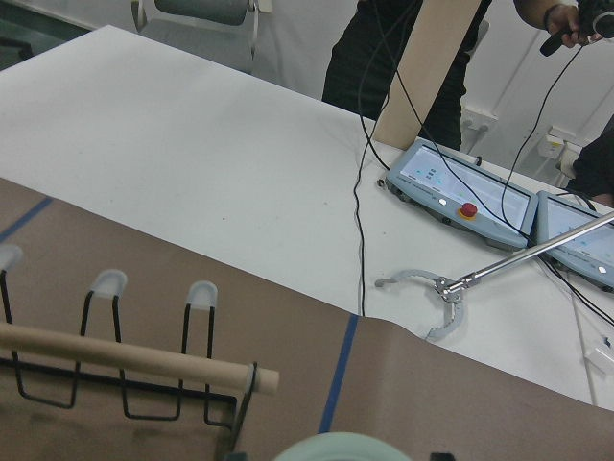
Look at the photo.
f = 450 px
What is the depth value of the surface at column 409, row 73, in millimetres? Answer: 928 millimetres
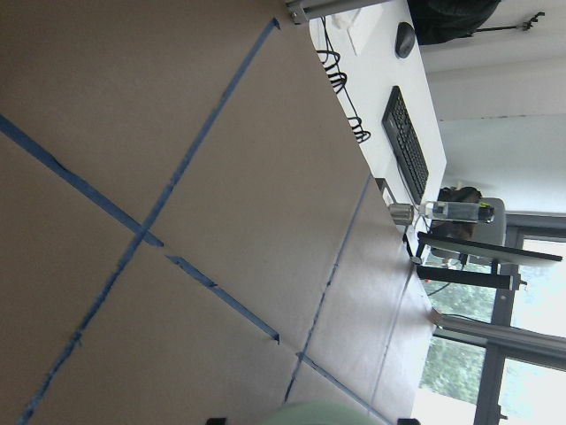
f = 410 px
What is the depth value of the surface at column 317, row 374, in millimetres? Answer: 664 millimetres
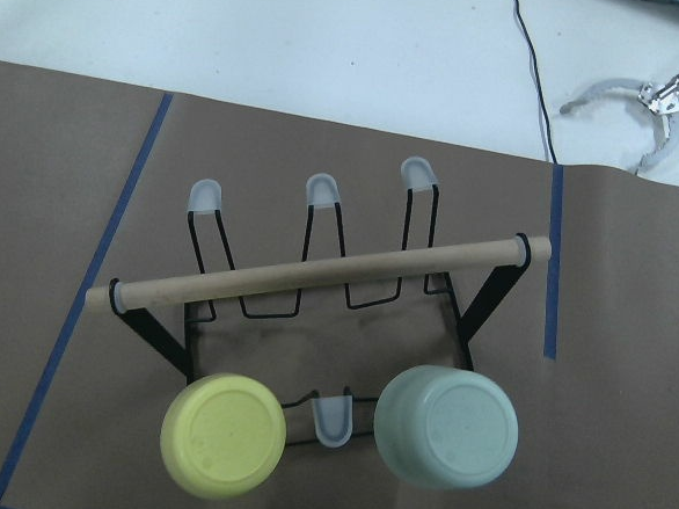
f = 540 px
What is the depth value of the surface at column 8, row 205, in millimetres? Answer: 501 millimetres
